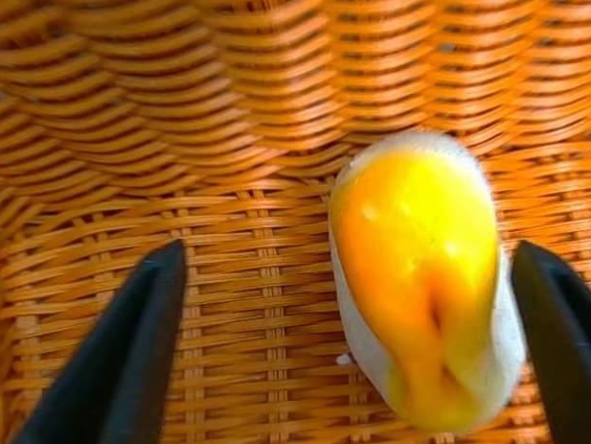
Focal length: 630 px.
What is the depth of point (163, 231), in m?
0.19
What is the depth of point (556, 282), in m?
0.12
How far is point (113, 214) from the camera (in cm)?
18.6
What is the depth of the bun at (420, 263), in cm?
14.7
